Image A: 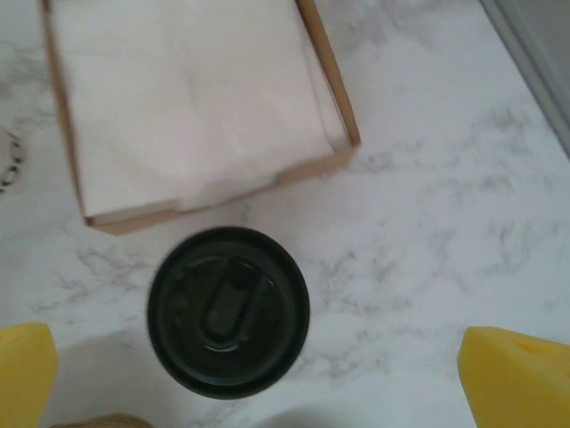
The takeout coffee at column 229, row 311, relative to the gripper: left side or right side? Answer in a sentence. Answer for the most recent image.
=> To center on the takeout coffee at column 229, row 311, the arm must translate left.
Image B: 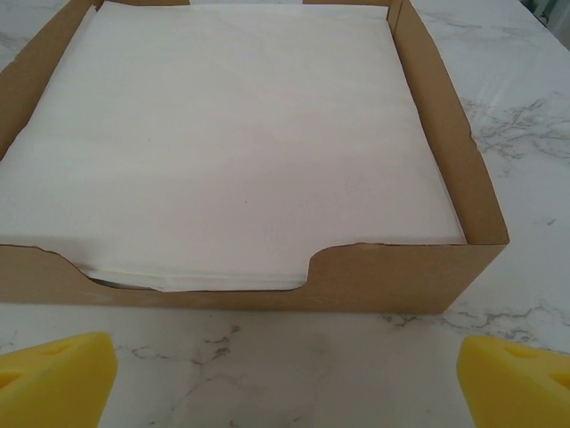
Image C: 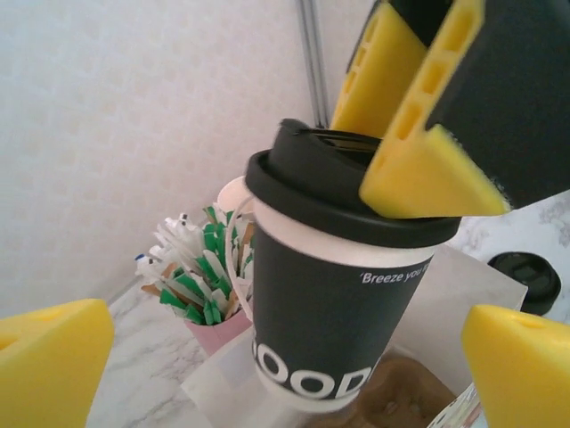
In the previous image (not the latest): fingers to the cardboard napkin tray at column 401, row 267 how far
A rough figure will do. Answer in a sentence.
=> From the fingertips, the distance to the cardboard napkin tray at column 401, row 267 comes to 5 cm.
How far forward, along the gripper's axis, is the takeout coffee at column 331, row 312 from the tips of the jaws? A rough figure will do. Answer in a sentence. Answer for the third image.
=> Only counting the approach direction, the takeout coffee at column 331, row 312 is forward of the fingertip plane by 3 cm.
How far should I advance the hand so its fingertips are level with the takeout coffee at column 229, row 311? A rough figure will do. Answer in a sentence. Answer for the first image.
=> Along the gripper's pointing direction, the takeout coffee at column 229, row 311 lies ahead of the fingertips by 9 cm.
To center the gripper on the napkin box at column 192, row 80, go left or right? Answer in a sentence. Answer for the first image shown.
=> Relative to the end effector, the napkin box at column 192, row 80 falls on the left.
